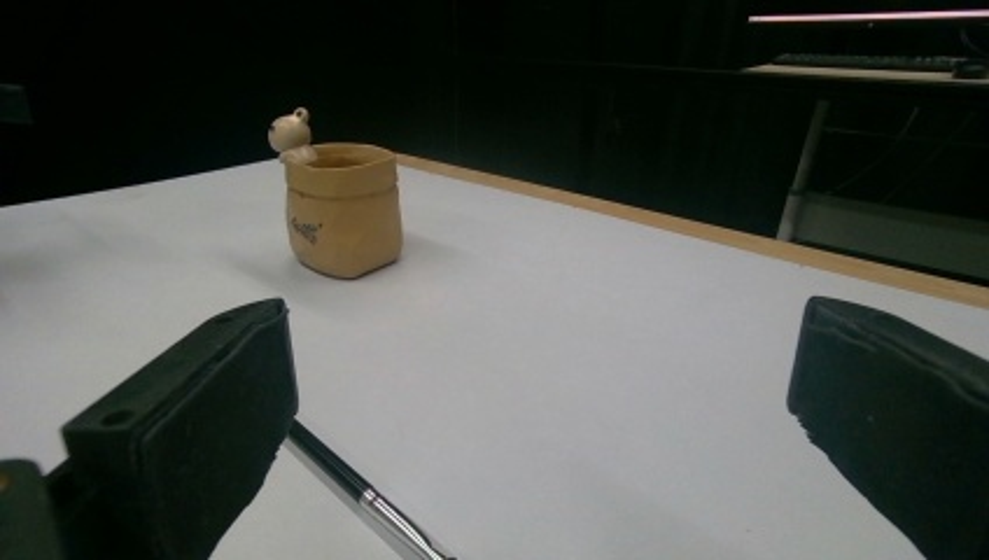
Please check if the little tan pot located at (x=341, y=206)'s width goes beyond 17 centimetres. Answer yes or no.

no

